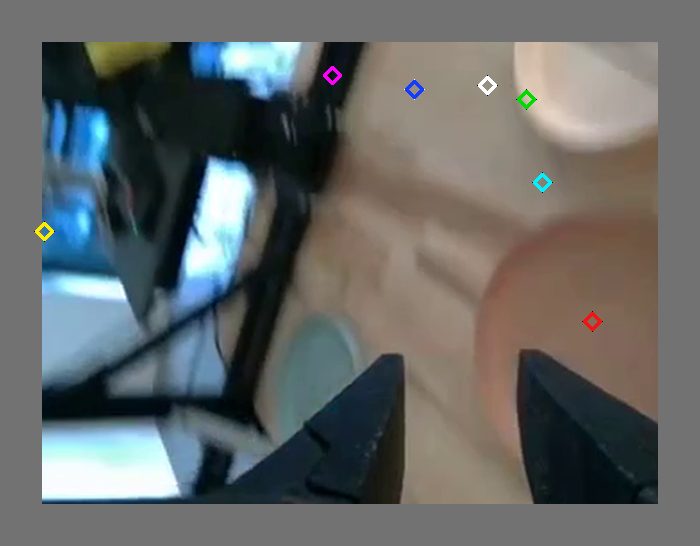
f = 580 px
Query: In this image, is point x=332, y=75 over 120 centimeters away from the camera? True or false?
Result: false
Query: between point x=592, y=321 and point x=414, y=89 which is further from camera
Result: point x=414, y=89
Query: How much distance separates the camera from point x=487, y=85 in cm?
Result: 51.1 centimeters
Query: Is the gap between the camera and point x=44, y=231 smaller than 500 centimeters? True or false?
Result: true
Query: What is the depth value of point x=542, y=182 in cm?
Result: 44.6 centimeters
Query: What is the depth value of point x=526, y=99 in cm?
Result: 44.4 centimeters
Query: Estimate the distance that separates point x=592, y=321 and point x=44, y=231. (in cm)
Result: 343.8 centimeters
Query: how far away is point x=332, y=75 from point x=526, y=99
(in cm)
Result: 33.2 centimeters
